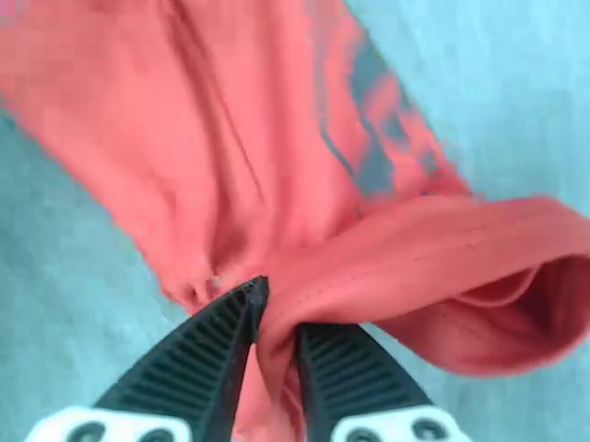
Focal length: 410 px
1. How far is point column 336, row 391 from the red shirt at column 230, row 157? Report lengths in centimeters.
About 13.1 cm, straight-line.
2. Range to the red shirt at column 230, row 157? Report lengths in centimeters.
I'd estimate 19.3 cm.
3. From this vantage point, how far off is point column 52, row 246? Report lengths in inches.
The camera is 7.8 in from point column 52, row 246.
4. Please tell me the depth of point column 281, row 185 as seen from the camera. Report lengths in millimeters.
About 194 mm.
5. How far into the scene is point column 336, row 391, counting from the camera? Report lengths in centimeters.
Its depth is about 8.7 cm.
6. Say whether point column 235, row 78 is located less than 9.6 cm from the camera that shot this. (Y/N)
N
